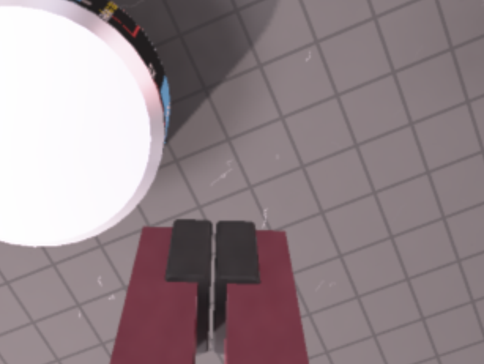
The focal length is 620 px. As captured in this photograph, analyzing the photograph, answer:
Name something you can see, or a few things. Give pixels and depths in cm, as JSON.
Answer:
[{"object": "can", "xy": [32, 112], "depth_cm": 18.4}]

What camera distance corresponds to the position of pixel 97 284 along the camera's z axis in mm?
253

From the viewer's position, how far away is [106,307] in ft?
0.846

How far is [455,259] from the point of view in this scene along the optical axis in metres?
0.255

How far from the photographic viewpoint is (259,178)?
236 millimetres

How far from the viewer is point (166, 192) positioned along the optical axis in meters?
0.236

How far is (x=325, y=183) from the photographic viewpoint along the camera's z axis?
0.238 m

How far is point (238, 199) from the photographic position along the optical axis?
0.239m
